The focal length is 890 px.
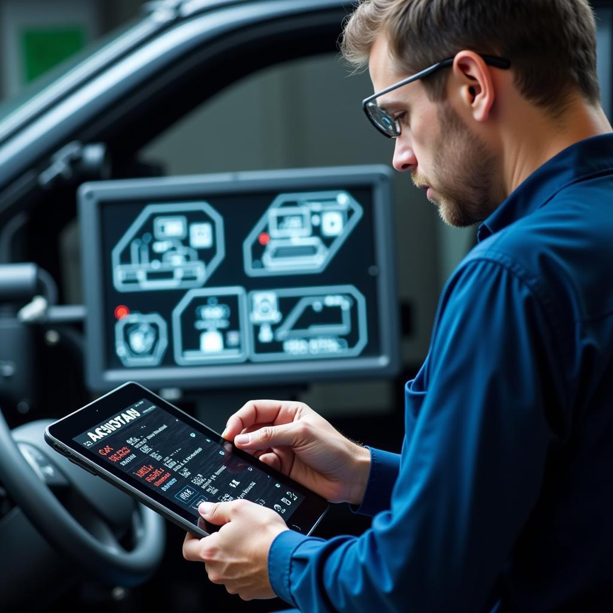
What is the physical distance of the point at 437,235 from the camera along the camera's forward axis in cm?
391

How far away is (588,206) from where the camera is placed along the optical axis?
775mm

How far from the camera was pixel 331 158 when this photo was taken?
390cm

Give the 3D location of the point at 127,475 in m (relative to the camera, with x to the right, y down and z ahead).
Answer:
(-0.18, 0.17, 0.91)

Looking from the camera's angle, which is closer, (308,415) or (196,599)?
(308,415)

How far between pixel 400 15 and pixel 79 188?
1.11m

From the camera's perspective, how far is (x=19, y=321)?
1726 millimetres

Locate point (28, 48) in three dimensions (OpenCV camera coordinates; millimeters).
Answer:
(-1359, -1260, 4340)

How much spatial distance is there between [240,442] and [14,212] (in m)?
0.99

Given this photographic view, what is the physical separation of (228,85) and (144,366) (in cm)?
67

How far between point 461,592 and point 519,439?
0.43 ft

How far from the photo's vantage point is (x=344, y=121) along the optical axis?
386 cm

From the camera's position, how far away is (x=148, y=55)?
1.84 meters

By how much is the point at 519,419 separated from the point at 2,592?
0.86 m

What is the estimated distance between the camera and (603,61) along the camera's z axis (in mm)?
1758

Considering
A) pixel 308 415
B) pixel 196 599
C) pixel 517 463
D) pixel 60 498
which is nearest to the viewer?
pixel 517 463

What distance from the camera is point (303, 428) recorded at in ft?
3.44

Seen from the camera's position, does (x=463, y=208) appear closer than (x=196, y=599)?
Yes

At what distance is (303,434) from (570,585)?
38cm

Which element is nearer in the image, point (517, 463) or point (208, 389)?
point (517, 463)

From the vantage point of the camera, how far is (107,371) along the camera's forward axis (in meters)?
1.83

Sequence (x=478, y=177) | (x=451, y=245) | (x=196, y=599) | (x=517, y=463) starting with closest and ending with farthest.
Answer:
(x=517, y=463), (x=478, y=177), (x=196, y=599), (x=451, y=245)

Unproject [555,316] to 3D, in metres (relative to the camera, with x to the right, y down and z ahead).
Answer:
(0.20, 0.01, 0.70)
